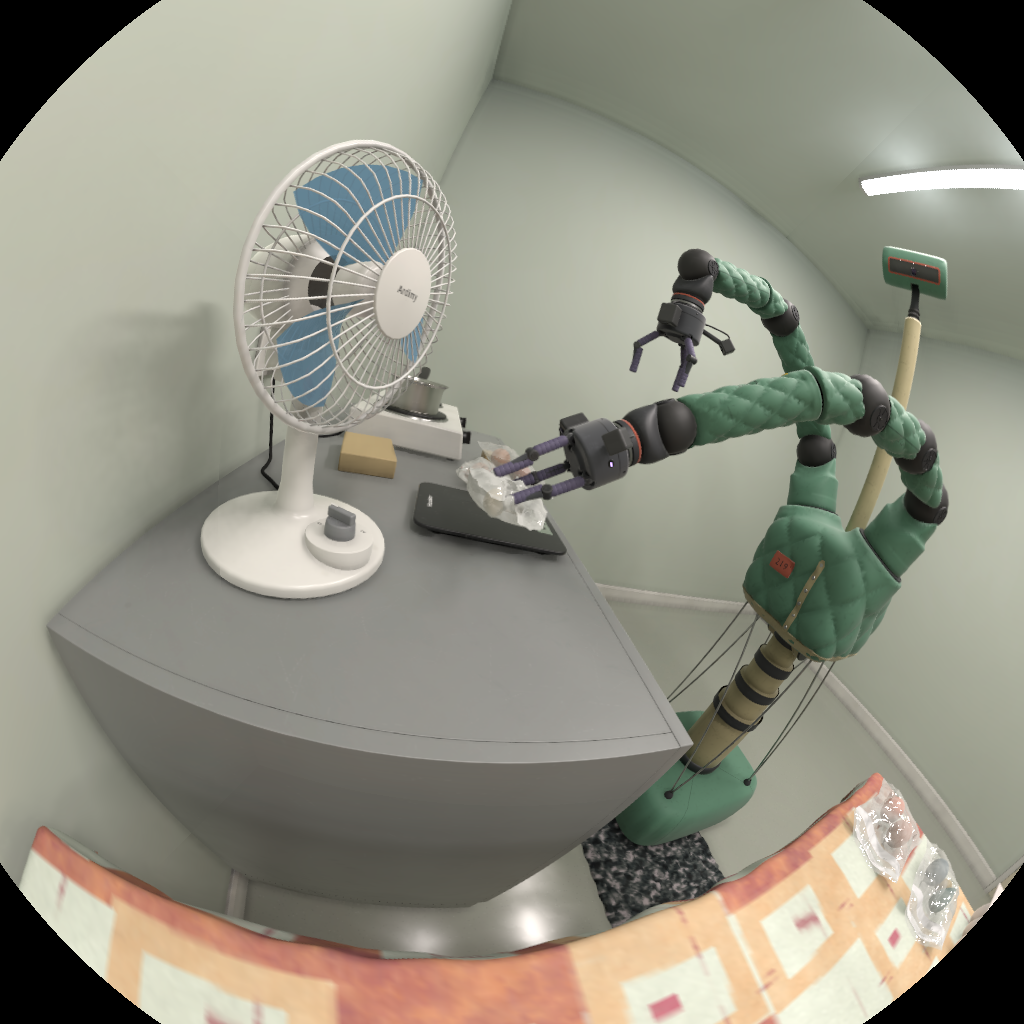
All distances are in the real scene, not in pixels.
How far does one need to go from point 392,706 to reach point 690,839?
1258mm

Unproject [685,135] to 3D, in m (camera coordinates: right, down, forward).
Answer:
(0.848, -1.841, 1.012)

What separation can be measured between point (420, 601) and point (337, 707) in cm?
14.9

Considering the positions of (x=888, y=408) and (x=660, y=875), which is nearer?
(x=888, y=408)

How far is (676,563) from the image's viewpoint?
2195mm

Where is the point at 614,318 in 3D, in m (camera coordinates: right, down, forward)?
(0.483, -0.911, 1.556)

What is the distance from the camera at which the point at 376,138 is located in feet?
1.449

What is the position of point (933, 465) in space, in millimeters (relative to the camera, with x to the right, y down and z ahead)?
(762, -84, 359)

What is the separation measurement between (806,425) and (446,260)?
1478 millimetres

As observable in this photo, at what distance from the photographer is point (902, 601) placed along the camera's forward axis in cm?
139.3

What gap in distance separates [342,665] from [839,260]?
9.578ft

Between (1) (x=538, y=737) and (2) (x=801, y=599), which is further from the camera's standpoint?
(2) (x=801, y=599)

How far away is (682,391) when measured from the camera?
175.3cm

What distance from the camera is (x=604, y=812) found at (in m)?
0.288

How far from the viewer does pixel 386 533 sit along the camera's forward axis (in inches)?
17.58

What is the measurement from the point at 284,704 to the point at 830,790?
7.054ft

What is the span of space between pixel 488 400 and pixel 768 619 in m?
1.379

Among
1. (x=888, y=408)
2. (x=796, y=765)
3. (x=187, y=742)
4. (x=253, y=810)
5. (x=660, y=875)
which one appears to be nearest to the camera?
(x=187, y=742)

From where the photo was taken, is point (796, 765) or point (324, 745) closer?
point (324, 745)

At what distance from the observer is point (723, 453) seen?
194.3cm

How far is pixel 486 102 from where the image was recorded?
3.277ft

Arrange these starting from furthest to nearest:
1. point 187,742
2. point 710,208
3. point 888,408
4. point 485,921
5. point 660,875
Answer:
point 710,208, point 660,875, point 485,921, point 888,408, point 187,742

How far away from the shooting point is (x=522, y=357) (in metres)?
1.572
